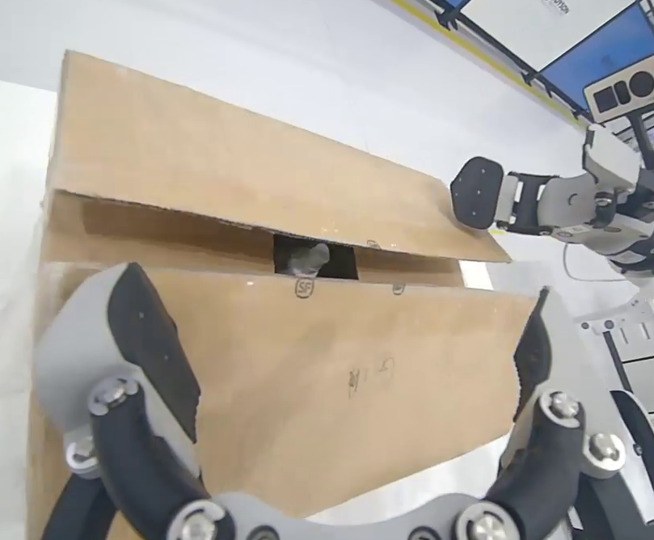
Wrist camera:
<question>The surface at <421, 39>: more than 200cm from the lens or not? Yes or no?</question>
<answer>Yes.</answer>
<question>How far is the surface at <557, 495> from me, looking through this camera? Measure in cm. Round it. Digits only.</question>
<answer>7</answer>
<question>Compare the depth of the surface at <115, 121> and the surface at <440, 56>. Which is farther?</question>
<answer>surface at <440, 56></answer>
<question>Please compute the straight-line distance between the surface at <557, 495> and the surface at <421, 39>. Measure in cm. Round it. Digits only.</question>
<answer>288</answer>
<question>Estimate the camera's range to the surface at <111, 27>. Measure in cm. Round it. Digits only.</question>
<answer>110</answer>
